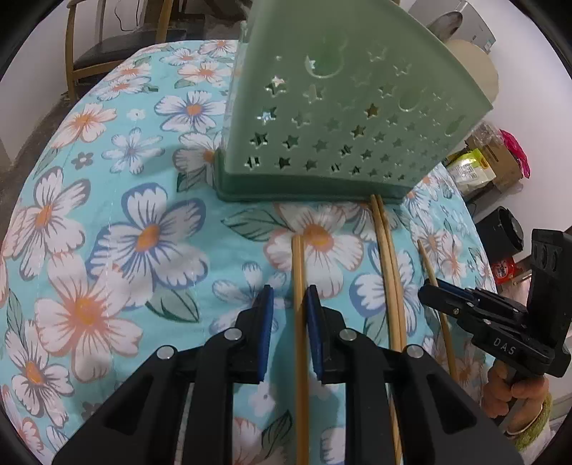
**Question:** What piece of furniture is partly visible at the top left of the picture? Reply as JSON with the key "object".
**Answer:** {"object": "chair"}

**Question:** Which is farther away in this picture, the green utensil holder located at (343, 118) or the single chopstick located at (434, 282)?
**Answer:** The single chopstick.

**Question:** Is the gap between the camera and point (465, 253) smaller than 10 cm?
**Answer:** No.

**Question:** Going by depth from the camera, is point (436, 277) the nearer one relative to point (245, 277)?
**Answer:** No.

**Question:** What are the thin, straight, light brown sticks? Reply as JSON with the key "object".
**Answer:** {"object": "wooden chopsticks"}

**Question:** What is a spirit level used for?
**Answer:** A spirit level is used to check whether a surface is perfectly horizontal or vertical.

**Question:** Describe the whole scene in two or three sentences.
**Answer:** A table covered with a light blue floral cloth holds a green container with star-shaped holes and several thin wooden sticks. Black ribbed gripper fingers reach in from the bottom edge, and a hand with another black gripping device is at the right. A wooden chair is partly visible in the background.

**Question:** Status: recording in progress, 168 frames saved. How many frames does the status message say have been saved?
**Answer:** The status message says 168 frames have been saved.

